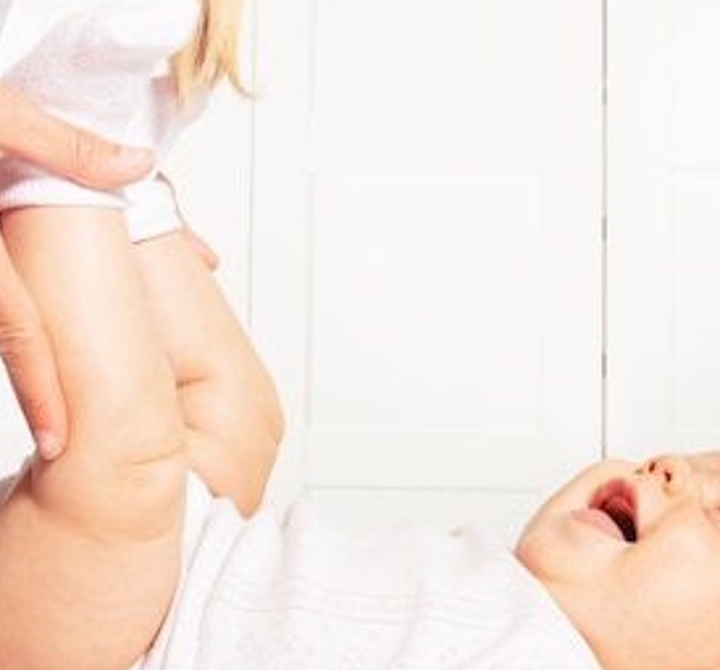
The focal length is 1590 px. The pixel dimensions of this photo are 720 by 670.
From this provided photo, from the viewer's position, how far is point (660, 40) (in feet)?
11.5

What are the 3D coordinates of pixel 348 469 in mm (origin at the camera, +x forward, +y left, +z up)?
(3442, 26, -289)

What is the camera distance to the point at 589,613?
1.03m

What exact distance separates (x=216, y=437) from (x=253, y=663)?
0.77ft

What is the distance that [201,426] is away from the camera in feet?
3.61

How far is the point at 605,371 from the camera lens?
11.4 ft

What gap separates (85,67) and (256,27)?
2739mm

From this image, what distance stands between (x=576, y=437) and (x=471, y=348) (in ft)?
0.97

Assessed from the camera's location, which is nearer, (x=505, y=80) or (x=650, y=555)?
(x=650, y=555)

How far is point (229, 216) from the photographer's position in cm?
348

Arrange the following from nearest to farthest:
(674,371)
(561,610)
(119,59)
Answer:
(119,59)
(561,610)
(674,371)

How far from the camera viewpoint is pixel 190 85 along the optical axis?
0.98m

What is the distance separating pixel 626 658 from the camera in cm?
101

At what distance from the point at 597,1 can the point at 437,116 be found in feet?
1.39

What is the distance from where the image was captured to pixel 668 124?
3484 millimetres

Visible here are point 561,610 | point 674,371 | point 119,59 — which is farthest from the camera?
point 674,371

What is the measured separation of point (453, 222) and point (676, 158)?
49cm

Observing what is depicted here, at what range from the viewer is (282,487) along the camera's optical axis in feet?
11.3

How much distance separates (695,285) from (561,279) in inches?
11.2

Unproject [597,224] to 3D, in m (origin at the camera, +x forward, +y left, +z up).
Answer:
(3.48, -0.51, 0.24)

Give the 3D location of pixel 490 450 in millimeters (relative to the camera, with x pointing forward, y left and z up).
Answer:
(3454, -279, -249)

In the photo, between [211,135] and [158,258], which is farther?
[211,135]

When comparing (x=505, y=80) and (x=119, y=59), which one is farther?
(x=505, y=80)
